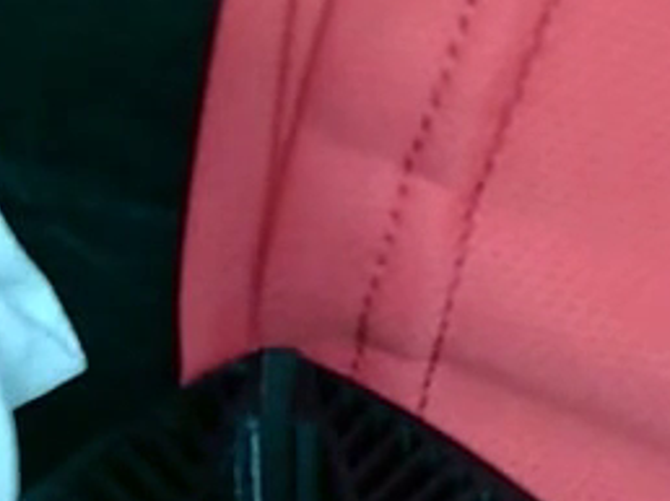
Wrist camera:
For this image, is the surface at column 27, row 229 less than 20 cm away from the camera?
Yep.
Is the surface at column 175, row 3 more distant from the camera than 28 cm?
Nope.
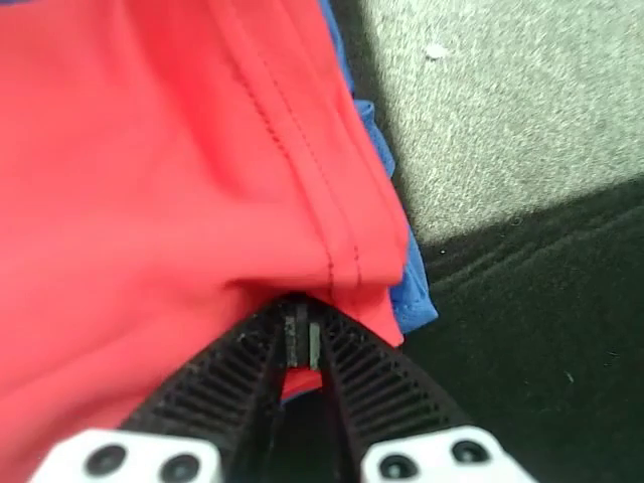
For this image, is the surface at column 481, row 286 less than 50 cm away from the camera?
Yep.
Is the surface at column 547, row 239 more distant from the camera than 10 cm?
Yep.
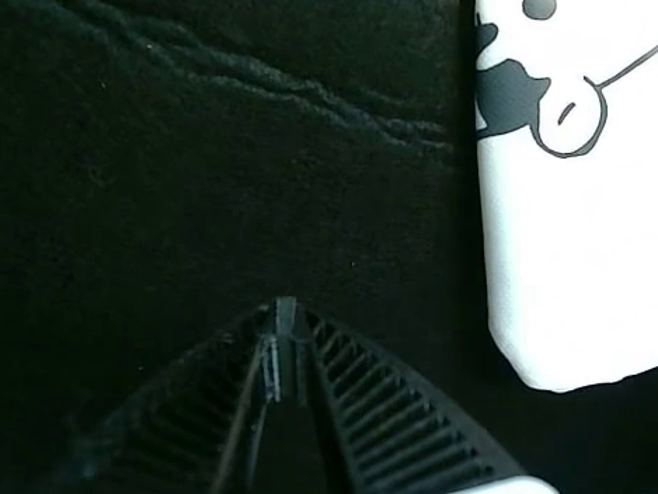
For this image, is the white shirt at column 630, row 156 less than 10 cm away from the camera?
Nope.
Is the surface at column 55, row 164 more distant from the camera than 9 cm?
Yep.
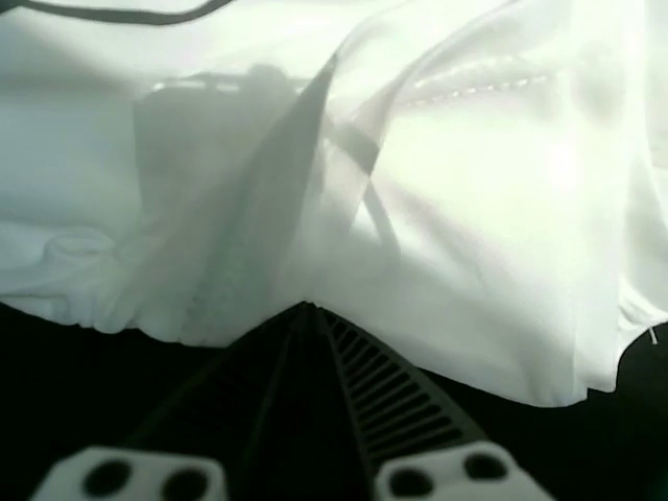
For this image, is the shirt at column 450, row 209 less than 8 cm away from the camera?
Nope.
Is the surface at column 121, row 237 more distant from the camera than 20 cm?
Nope.
